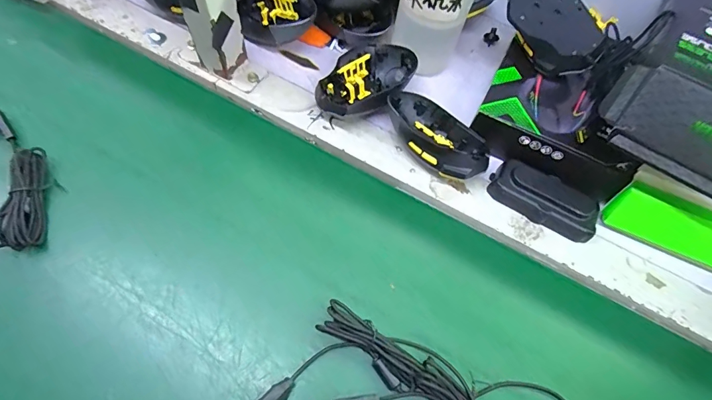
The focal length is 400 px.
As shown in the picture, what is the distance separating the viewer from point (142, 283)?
13.69 inches

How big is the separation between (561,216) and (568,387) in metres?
0.154

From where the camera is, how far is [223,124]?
0.427m

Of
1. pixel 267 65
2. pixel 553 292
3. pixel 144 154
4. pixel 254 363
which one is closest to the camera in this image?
pixel 254 363

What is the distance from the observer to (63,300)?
1.090 ft

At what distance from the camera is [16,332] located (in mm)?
316

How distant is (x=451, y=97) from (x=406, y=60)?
2.87 inches

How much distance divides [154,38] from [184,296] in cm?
30.6

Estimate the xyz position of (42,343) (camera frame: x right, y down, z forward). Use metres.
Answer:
(-0.249, 0.114, 0.317)

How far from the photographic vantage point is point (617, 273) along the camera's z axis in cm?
38.7

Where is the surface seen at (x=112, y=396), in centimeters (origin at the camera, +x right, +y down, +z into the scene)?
(-18.5, 14.9, 30.4)

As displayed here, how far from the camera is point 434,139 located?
0.383 meters

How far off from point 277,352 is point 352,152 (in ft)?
0.682

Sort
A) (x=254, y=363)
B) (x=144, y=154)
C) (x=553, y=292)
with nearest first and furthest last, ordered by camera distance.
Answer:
(x=254, y=363), (x=553, y=292), (x=144, y=154)

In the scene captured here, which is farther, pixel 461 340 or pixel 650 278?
pixel 650 278

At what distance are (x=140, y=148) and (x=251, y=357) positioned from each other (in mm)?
245

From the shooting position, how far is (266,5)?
0.483 m

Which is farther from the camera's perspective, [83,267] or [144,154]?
[144,154]

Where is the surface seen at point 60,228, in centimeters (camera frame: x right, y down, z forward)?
(-27.0, 2.6, 36.5)

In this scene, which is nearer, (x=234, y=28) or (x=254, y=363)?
(x=254, y=363)

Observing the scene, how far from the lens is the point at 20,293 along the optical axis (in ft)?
1.081

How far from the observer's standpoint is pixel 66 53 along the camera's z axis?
446 millimetres

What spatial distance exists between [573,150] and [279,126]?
29.6 centimetres
